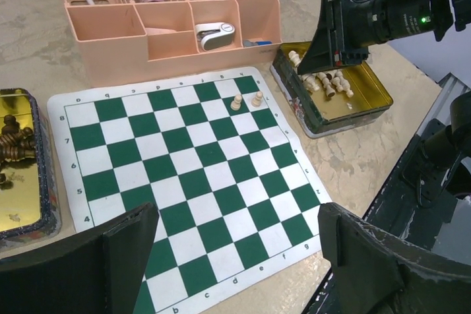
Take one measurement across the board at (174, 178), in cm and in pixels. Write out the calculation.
Actual span ≈ 33.6 cm
Endpoints: (76, 230), (286, 121)
Apparent span = sqrt((286 - 76)^2 + (230 - 121)^2) = 237 px
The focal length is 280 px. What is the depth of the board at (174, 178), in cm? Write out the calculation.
Depth = focal length * actual span / apparent span = 280 * 33.6 / 237 = 39.7 cm
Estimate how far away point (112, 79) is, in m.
0.410
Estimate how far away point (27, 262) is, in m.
0.070
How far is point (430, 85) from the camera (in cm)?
66.8
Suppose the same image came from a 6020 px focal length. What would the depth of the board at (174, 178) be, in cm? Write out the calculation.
Depth = focal length * actual span / apparent span = 6020 * 33.6 / 237 = 853.5 cm
